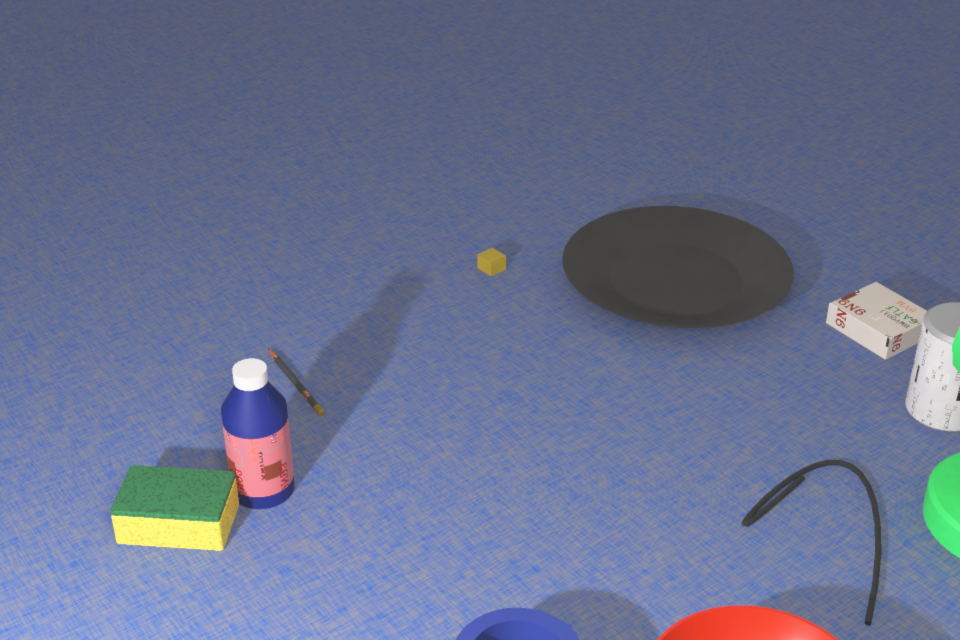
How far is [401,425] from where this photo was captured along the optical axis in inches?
54.44

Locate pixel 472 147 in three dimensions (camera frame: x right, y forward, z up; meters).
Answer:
(-0.010, 1.874, 0.232)

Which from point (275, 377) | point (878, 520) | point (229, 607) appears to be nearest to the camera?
point (229, 607)

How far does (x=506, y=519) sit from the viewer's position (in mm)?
1270

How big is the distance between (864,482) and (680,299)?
0.34 meters

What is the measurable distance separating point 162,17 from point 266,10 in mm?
167

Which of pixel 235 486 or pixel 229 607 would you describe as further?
pixel 235 486

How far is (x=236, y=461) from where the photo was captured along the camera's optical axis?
4.118 ft

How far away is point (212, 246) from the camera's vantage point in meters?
1.66

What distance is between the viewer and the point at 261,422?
48.35 inches

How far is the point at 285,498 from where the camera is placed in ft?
4.23

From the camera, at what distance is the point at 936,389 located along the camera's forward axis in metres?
1.35

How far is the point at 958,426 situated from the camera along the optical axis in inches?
53.79

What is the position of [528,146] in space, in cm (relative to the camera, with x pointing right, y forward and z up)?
(6.5, 187.7, 23.4)

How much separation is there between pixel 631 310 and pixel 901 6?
1050mm

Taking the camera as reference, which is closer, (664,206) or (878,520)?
(878,520)

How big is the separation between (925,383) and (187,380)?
74.3 cm
